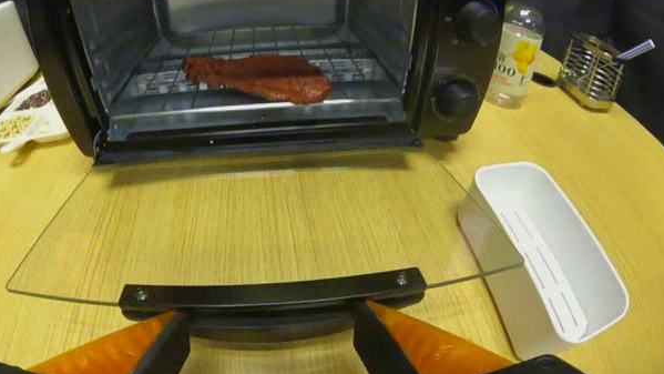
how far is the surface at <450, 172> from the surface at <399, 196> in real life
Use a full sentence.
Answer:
Going straight from the surface at <399, 196> to the surface at <450, 172> covers 2.4 in.
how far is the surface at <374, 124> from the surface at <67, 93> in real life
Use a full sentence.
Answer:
Going straight from the surface at <67, 93> to the surface at <374, 124> covers 9.3 in.
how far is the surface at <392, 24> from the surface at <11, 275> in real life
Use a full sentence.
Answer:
Going straight from the surface at <11, 275> to the surface at <392, 24> covers 14.8 in.
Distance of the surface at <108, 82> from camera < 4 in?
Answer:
No.
